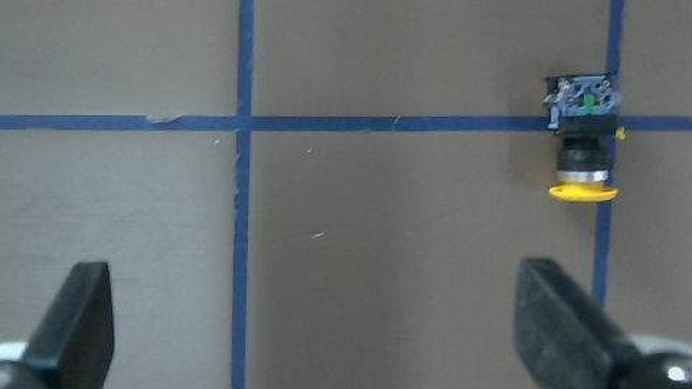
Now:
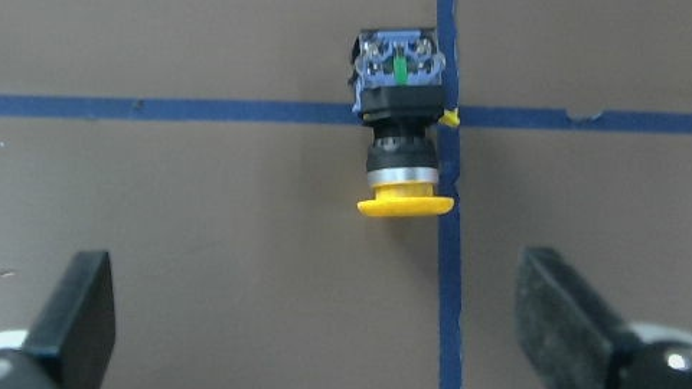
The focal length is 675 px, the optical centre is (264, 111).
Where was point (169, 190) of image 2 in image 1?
[421, 178]
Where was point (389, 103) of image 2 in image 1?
[580, 127]
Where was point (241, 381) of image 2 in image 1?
[468, 294]
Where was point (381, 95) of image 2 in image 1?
[574, 122]
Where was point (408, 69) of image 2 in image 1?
[594, 103]
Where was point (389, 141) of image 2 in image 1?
[578, 154]
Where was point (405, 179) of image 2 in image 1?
[586, 179]
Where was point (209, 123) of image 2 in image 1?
[447, 132]
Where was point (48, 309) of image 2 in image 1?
on the gripper
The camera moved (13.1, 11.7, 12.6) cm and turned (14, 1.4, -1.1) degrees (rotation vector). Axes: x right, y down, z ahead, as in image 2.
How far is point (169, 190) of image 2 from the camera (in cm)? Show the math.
Match in image 1: (421, 178)
Lens distortion: small
Corrected for the turn = (421, 178) rotated by (-14, -1.4, 1.1) degrees = (409, 354)
Shift in x = 409 - 169 = 240 px
Pixels from centre = 409 - 264 = 145 px
Depth = (focal length * move right - pixels from centre * move ahead) / shift = (675 * 13.1 - 145 * 12.6) / 240 = (8842.5 - 1827) / 240 = 7015.5 / 240 = 29.2 cm
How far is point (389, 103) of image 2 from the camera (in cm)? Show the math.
Match in image 1: (580, 127)
Lens distortion: small
Corrected for the turn = (580, 127) rotated by (-14, -1.4, 1.1) degrees = (569, 301)
Shift in y = 301 - 103 = 198 px
Pixels from centre = 301 - 111 = 190 px
Depth = (focal length * move down - pixels from centre * move ahead) / shift = (675 * 11.7 - 190 * 12.6) / 198 = (7897.5 - 2394) / 198 = 5503.5 / 198 = 27.8 cm
